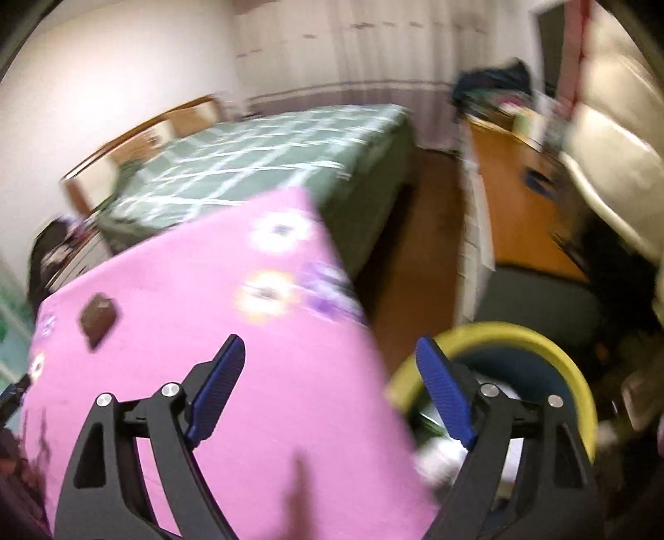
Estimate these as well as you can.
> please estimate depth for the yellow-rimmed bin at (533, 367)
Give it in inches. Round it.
It's 8 in away.
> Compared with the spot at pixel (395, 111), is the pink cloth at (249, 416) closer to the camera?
yes
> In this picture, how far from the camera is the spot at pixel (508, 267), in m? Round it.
The spot at pixel (508, 267) sits about 0.45 m away.
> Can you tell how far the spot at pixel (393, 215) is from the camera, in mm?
Depth: 1692 mm.
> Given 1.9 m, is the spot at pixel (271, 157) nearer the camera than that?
yes
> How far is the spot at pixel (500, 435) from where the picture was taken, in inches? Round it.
Estimated at 2 in.
